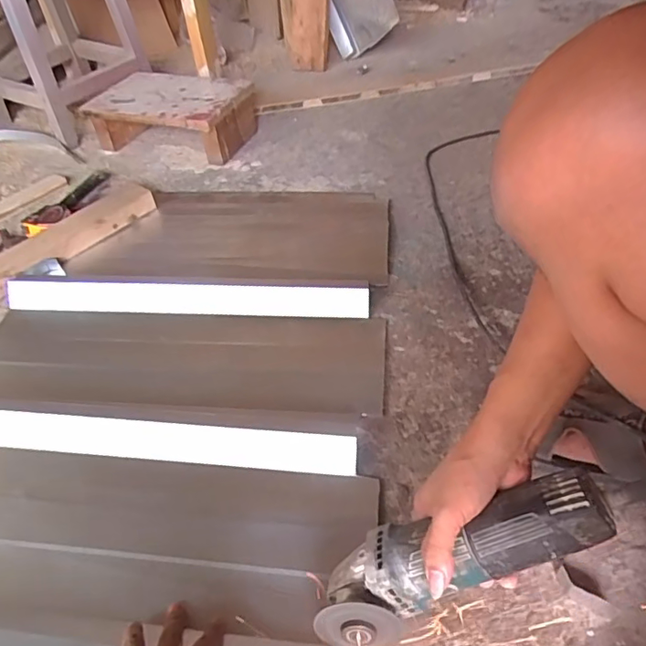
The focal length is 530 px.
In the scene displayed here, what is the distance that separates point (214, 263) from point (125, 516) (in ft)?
1.56

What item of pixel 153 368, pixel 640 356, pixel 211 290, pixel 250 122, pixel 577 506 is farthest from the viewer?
pixel 250 122

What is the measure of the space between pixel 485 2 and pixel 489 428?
6.116ft

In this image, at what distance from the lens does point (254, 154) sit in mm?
1206

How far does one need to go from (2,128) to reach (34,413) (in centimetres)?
113.5

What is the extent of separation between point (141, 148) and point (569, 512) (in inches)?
48.29

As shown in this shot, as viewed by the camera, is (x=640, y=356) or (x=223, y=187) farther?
(x=223, y=187)

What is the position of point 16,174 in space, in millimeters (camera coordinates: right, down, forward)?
(-702, -337, 1220)

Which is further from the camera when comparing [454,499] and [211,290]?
[211,290]

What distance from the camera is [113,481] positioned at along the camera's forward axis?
0.59 m

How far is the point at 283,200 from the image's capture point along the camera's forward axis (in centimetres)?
103.9

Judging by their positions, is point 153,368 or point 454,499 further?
point 153,368

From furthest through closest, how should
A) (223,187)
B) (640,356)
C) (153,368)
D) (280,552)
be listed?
(223,187)
(153,368)
(280,552)
(640,356)

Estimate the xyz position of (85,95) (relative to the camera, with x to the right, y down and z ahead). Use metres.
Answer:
(-0.580, -0.553, 1.312)

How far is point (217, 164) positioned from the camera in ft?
3.88

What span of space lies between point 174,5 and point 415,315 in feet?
5.09

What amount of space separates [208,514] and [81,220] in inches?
25.48

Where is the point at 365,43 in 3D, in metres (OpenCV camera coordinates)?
(0.123, -0.805, 1.571)

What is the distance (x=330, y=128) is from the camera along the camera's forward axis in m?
1.28

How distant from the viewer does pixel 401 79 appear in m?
1.41

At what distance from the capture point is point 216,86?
3.985 ft

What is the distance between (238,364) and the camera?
0.69 meters

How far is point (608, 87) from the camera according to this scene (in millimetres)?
221
